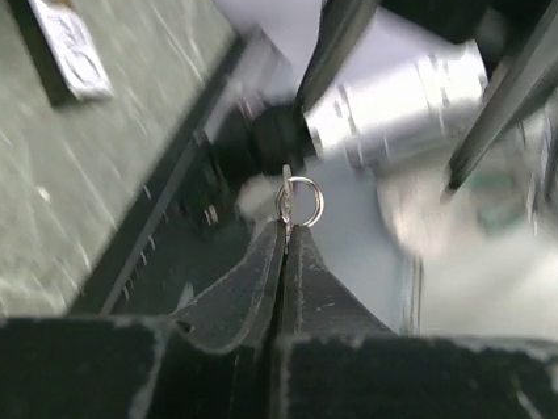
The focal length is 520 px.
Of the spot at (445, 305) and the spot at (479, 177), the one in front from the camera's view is the spot at (479, 177).
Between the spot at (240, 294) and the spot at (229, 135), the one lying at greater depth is the spot at (229, 135).
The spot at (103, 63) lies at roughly 56.4 cm from the camera.
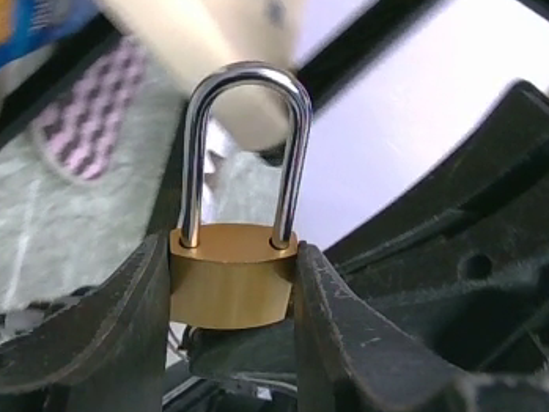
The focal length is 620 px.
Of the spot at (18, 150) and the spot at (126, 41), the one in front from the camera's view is the spot at (18, 150).
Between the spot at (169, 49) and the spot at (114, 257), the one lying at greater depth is the spot at (114, 257).
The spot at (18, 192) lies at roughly 43.6 cm from the camera.
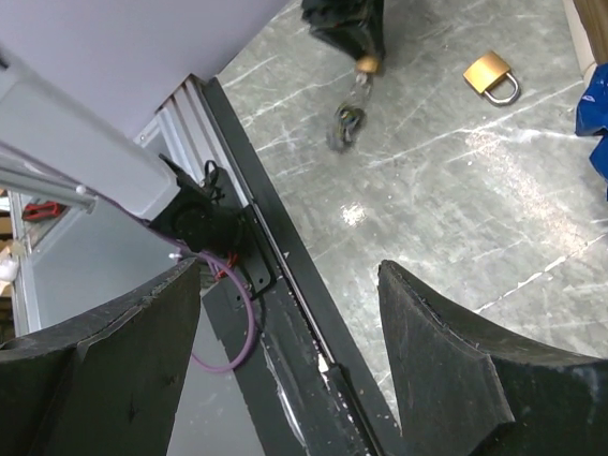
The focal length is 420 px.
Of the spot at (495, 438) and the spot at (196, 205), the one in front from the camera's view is the spot at (495, 438).
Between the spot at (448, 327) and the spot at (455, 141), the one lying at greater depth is the spot at (455, 141).
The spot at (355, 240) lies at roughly 47.9 cm from the camera.
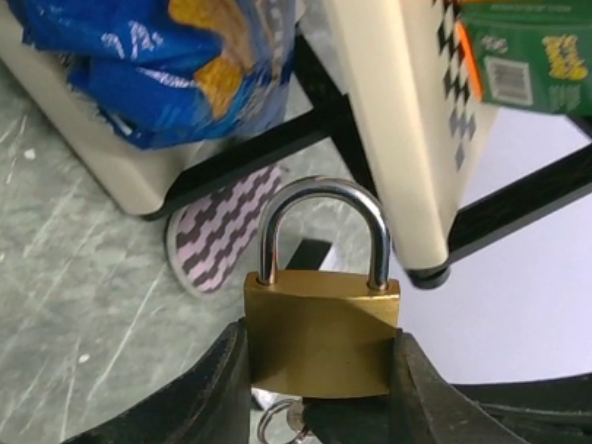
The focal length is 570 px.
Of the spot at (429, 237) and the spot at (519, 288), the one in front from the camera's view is the spot at (429, 237).
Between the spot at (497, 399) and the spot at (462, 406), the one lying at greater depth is the spot at (497, 399).
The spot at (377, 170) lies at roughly 27.0 cm from the camera.
